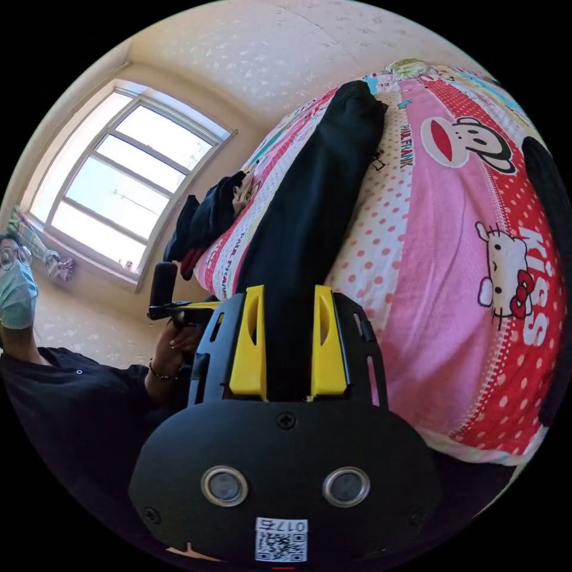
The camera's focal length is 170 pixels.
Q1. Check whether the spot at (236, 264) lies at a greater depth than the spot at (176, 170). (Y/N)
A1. N

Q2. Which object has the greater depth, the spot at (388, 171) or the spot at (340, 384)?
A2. The spot at (388, 171)

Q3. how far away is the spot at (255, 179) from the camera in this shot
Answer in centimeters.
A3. 57.2 centimetres

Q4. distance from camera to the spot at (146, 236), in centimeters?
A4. 113.5 centimetres

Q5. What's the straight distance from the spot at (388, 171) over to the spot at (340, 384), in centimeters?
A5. 25.5 centimetres

